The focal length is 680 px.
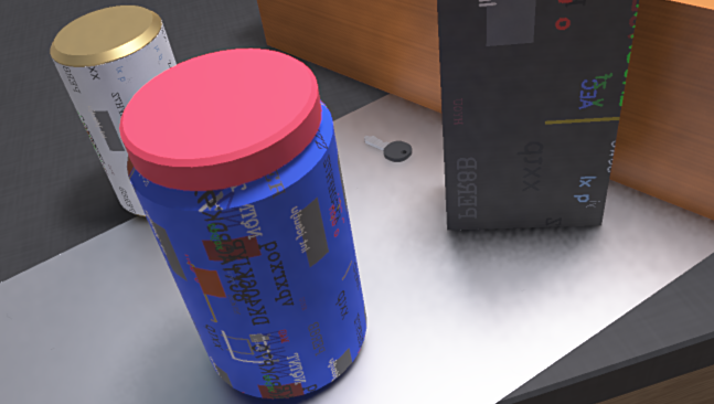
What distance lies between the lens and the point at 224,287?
0.903 feet

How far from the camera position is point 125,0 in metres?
0.720

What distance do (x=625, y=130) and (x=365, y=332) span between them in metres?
0.188

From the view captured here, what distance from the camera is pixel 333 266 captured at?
29.4cm

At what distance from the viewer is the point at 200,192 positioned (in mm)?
247

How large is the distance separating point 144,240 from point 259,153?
0.223 m

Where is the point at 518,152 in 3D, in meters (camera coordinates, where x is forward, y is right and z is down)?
(0.365, 0.084, -0.026)

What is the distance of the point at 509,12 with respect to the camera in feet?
1.027

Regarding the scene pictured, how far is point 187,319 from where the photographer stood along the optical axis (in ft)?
1.248

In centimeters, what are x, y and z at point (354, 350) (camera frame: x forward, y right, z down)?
(33.8, -0.1, 7.3)

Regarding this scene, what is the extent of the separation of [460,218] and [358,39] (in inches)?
7.25

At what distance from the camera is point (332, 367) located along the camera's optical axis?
32.7 centimetres

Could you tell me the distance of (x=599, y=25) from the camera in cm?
31.5

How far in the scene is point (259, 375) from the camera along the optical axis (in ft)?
1.039

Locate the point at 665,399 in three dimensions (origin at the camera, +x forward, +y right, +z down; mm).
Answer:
(1307, 576, 369)
